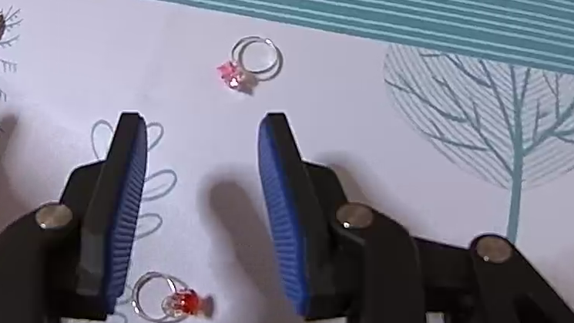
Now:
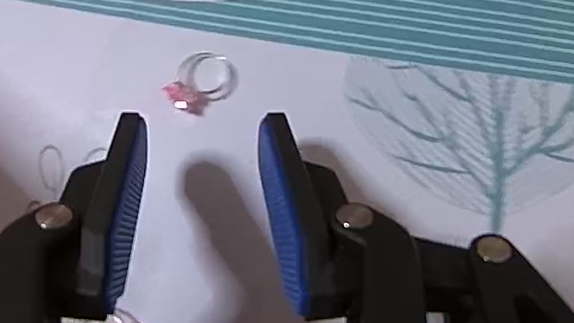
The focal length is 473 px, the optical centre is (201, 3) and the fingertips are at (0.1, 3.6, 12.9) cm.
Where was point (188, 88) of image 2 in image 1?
[239, 69]
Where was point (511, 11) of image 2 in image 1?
[530, 10]
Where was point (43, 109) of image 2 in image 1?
[93, 88]
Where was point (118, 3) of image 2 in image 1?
out of view
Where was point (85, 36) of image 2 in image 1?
[135, 20]
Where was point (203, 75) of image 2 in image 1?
[251, 57]
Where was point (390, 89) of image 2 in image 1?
[423, 74]
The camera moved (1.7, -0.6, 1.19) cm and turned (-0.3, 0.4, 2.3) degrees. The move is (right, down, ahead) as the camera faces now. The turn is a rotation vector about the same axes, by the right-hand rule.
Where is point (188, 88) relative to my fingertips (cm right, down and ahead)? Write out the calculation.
In image 1: (239, 69)
Lens distortion: small
Corrected for the turn = (239, 69) rotated by (0.3, -0.4, -2.3) degrees = (238, 65)
Parallax in x = 238 - 188 = 50 px
Pixels from centre = 238 - 201 = 37 px
Depth = (focal length · move right - pixels from centre · move ahead) / parallax = (473 · 1.7 - 37 · 1.19) / 50 = (804.1 - 44.03) / 50 = 760.07 / 50 = 15.2 cm
Right of the camera = (x - centre x) · depth / focal length = (188 - 201) · 15.2 / 473 = -0.4 cm
Down from the camera = (y - centre y) · depth / focal length = (88 - 3) · 15.2 / 473 = 2.7 cm
From the fingertips = (right, down, depth) - fingertips = (-0.4, 2.7, 15.2) - (0.1, 3.6, 12.9) = (-0.5, -0.9, 2.3) cm
Between the fingers? no
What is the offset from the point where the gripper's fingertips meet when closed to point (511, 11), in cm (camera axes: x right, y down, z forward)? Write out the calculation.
In image 1: (530, 10)
Lens distortion: too large to triangulate
Estimated depth ≈ 14.0 cm
Right of the camera ≈ 10.9 cm
Down from the camera ≈ 0.3 cm
From the fingertips = (right, down, depth) - fingertips = (10.9, 0.3, 14.0) - (0.1, 3.6, 12.9) = (10.8, -3.3, 1.1) cm
Between the fingers? no
